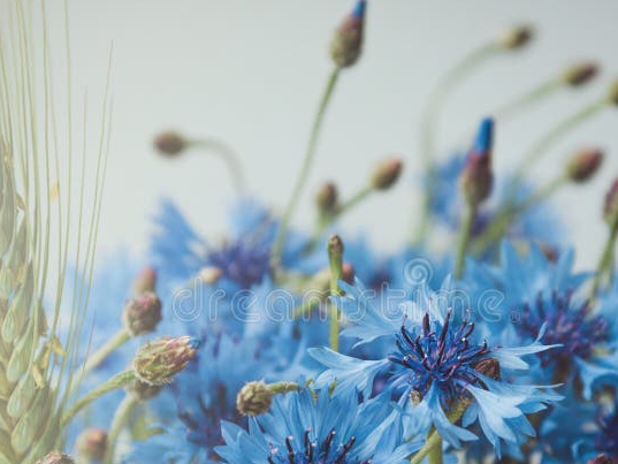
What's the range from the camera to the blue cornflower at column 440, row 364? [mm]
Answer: I'd say 226 mm.
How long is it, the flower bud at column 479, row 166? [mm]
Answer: I'd put the flower bud at column 479, row 166 at 20 mm.
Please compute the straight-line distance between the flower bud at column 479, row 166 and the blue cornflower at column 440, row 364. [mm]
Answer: Looks like 92 mm.
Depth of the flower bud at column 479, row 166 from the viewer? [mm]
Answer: 307 mm, roughly.
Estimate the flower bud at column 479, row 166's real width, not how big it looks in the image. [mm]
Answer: It's about 7 mm across.
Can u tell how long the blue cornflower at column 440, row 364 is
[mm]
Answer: Somewhere around 40 mm.
